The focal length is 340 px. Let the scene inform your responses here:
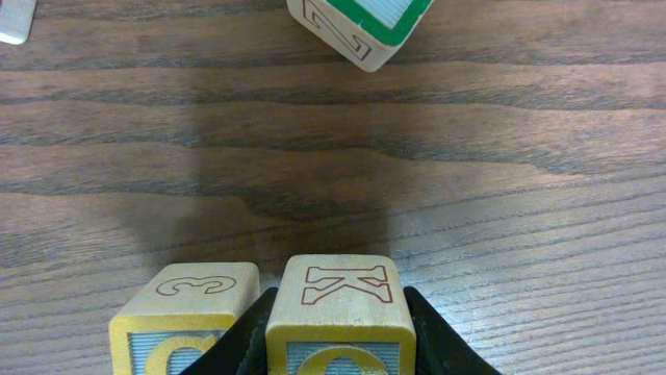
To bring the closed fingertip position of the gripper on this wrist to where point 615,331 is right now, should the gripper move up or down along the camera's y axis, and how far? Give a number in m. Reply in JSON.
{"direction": "down", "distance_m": 0.018}

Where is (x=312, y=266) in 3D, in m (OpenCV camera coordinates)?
(-0.006, 0.022, 0.094)

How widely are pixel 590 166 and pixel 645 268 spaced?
0.044 metres

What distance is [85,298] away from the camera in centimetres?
10.5

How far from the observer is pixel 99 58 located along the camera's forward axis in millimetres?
94

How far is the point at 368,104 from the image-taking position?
101 mm

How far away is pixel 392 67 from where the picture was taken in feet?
0.326

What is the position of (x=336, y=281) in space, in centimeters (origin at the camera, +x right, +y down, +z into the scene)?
(0.0, 2.4, 8.7)

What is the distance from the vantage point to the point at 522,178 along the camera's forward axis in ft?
0.354

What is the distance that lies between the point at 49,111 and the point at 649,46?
0.180 m

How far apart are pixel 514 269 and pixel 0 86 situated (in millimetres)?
164

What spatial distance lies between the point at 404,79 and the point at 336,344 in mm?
74

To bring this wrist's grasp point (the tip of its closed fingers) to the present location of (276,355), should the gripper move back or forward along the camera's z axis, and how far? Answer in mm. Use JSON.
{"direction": "back", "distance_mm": 23}

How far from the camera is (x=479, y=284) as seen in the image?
0.113 m

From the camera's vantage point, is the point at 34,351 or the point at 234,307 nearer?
the point at 234,307

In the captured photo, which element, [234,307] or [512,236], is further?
[512,236]

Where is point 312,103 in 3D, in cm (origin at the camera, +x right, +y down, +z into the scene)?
(-0.7, -2.5, 10.0)

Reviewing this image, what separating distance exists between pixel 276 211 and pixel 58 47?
75mm

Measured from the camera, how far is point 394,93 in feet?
0.330

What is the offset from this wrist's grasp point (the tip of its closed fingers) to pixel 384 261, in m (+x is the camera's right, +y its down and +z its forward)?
(0.015, -0.013, 0.001)

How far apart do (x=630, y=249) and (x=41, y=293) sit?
0.193 meters

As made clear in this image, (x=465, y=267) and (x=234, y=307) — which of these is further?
(x=465, y=267)

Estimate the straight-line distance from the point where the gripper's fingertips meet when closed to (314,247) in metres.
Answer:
0.020

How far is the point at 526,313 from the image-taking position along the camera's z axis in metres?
0.116

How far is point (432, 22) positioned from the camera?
0.321 feet
